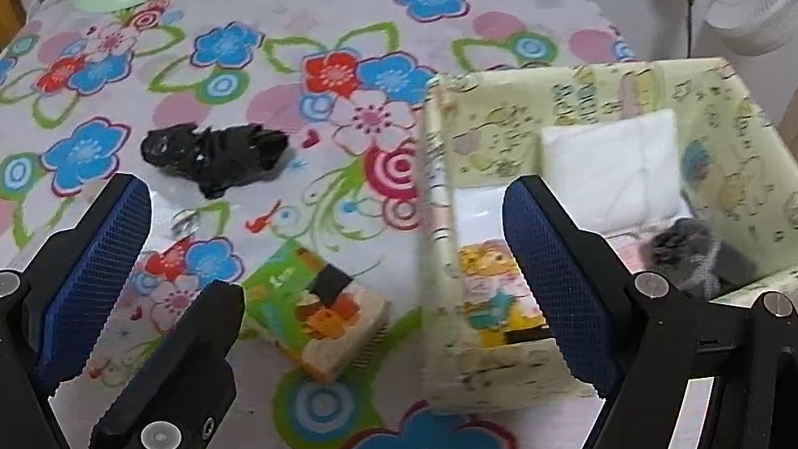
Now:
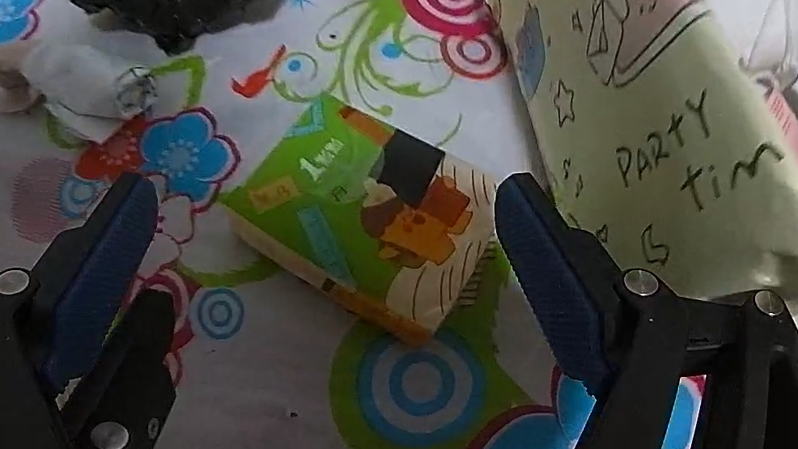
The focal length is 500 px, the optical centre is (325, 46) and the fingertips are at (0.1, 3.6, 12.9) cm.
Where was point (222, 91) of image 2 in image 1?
[238, 226]
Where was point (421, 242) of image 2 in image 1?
[326, 327]
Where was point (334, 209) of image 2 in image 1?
[283, 304]
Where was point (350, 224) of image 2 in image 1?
[289, 313]
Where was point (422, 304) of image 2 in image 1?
[321, 359]
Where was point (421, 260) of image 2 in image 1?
[323, 336]
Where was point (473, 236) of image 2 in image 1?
[359, 327]
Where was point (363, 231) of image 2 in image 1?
[295, 318]
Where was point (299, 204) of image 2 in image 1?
[265, 300]
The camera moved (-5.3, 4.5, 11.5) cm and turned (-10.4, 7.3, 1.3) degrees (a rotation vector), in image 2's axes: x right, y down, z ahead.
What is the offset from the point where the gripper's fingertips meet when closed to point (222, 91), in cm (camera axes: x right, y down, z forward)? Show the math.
Match in image 1: (238, 226)
Lens distortion: too large to triangulate
Depth by eye ≈ 20.1 cm
Right of the camera = (x - centre x) × depth / focal length = (222 - 325) × 20.1 / 500 = -4.1 cm
Down from the camera = (y - centre y) × depth / focal length = (91 - 46) × 20.1 / 500 = 1.8 cm
From the fingertips = (right, down, depth) - fingertips = (-4.1, 1.8, 20.1) - (0.1, 3.6, 12.9) = (-4.2, -1.8, 7.2) cm
Between the fingers? no
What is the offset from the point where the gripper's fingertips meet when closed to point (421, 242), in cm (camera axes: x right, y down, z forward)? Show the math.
Match in image 1: (326, 327)
Lens distortion: large, but it mostly cancels out here
With the camera's turn undone = (326, 327) rotated by (10.4, -7.3, -1.3) degrees = (269, 220)
Disparity in x = 269 - 421 = -152 px
Pixels from centre = 269 - 325 = -56 px
Depth = (focal length × move right - pixels from centre × move ahead) / disparity = (500 × (-5.3) - (-56) × 11.5) / (-152) = (-2650 - (-644)) / (-152) = -2006 / (-152) = 13.2 cm
Right of the camera ≈ 2.7 cm
Down from the camera ≈ 5.5 cm
From the fingertips = (right, down, depth) - fingertips = (2.7, 5.5, 13.2) - (0.1, 3.6, 12.9) = (2.6, 1.9, 0.3) cm
Between the fingers? no
